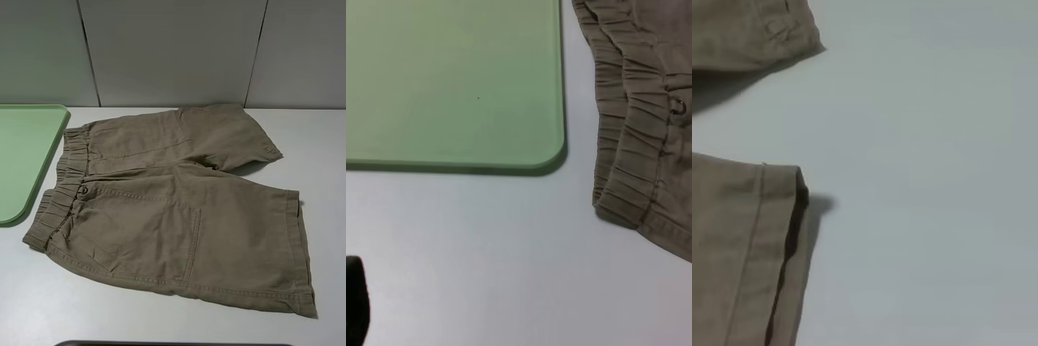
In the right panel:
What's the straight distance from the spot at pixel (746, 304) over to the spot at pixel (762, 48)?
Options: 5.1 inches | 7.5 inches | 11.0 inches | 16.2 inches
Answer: 7.5 inches
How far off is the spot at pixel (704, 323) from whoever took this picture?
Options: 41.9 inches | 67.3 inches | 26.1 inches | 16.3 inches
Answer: 16.3 inches
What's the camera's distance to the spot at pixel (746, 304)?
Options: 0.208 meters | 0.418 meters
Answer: 0.418 meters
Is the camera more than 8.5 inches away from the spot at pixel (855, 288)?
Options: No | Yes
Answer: Yes
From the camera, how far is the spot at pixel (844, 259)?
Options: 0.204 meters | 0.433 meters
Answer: 0.433 meters
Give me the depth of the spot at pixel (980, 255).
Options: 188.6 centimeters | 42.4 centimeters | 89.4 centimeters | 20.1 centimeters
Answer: 42.4 centimeters
